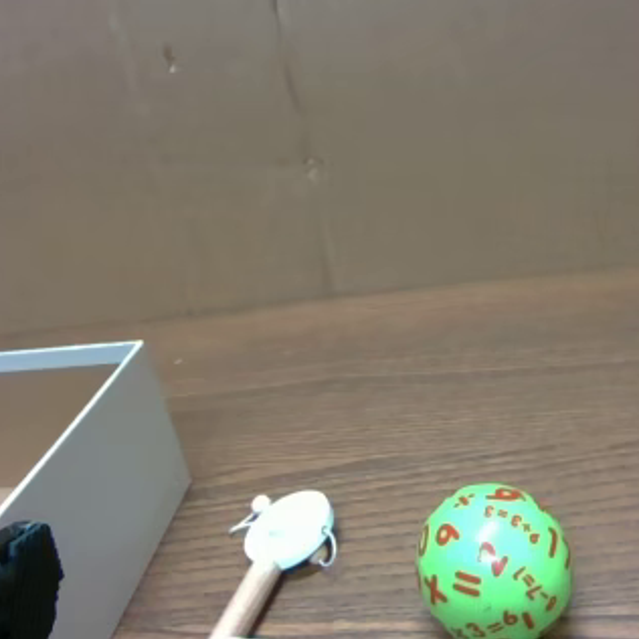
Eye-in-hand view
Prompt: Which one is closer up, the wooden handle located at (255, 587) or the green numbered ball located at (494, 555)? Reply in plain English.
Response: Weighing the wooden handle located at (255, 587) against the green numbered ball located at (494, 555) for camera distance, the nearer is the green numbered ball.

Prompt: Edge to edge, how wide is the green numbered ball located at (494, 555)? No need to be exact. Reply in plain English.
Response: The green numbered ball located at (494, 555) is roughly 6 cm across.

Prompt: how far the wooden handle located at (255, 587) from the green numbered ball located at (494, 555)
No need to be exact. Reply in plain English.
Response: The wooden handle located at (255, 587) and the green numbered ball located at (494, 555) are 13 cm apart.

